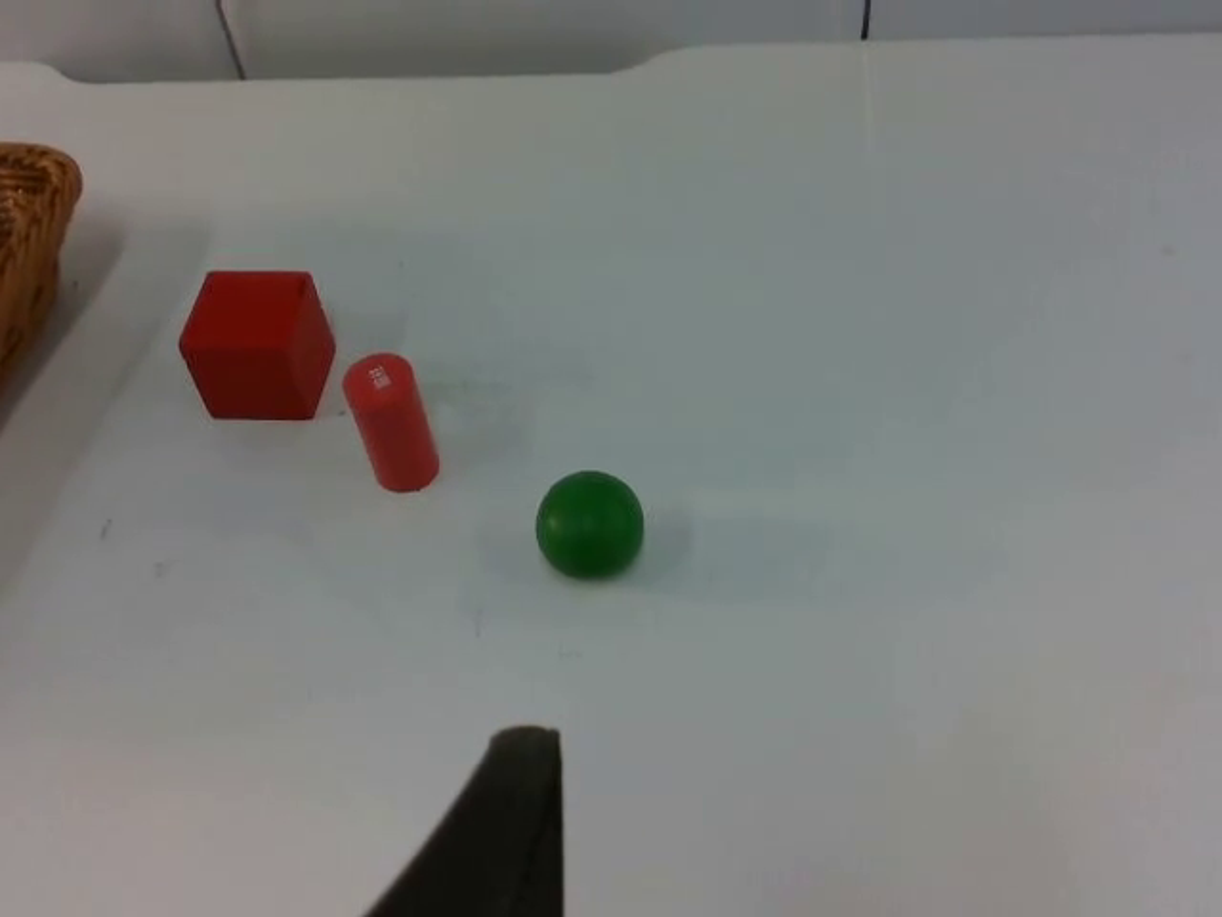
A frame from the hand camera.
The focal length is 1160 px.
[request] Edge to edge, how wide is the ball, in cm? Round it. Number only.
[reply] 4
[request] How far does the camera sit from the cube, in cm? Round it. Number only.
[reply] 50
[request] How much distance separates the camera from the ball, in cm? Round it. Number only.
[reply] 45
